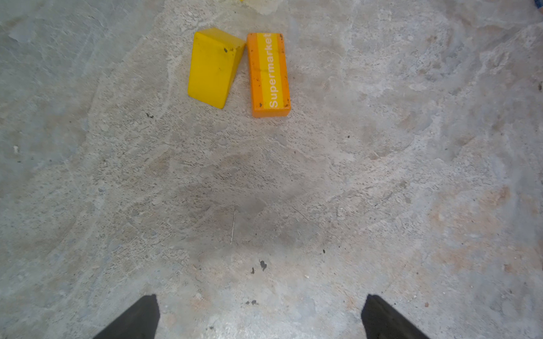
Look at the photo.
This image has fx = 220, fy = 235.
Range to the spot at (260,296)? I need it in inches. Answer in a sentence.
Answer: The spot at (260,296) has a depth from the camera of 6.3 in.
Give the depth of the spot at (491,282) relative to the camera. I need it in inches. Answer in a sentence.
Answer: Along the camera's viewing axis, the spot at (491,282) is 7.8 in out.
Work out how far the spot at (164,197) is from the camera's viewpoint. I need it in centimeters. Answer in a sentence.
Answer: The depth of the spot at (164,197) is 15.8 cm.
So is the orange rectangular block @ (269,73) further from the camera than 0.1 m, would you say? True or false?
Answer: True.
